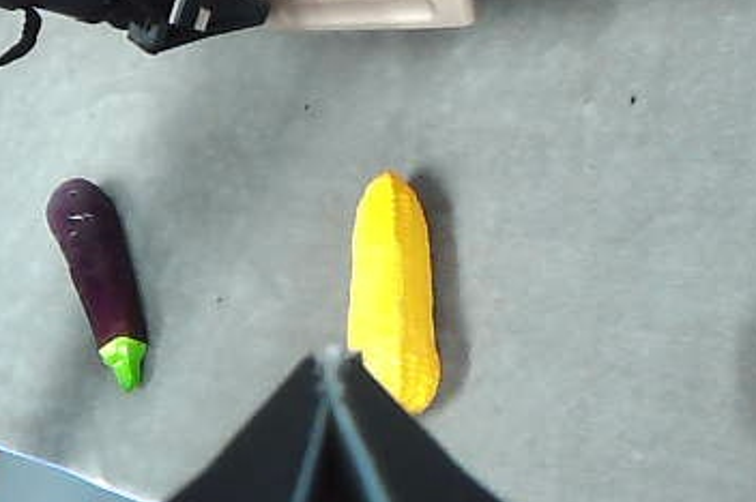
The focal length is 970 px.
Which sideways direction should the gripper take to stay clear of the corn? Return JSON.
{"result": "left"}
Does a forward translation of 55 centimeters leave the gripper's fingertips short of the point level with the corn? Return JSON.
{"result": false}
